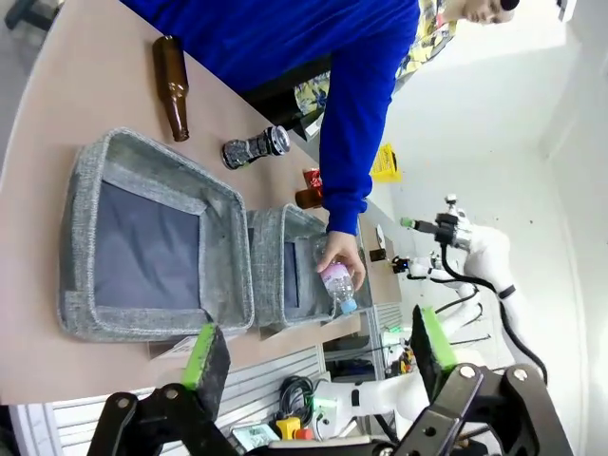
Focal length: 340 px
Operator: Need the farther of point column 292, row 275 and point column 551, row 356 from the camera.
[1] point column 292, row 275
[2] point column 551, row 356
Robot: [2] point column 551, row 356
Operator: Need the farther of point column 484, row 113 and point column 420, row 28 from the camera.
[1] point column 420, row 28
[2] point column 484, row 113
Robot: [2] point column 484, row 113
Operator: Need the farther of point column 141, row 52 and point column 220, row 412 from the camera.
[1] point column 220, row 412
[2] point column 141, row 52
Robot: [1] point column 220, row 412
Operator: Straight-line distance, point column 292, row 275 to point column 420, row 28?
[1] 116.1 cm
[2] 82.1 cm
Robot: [2] 82.1 cm
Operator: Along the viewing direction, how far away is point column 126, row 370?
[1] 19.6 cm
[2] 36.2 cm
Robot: [2] 36.2 cm
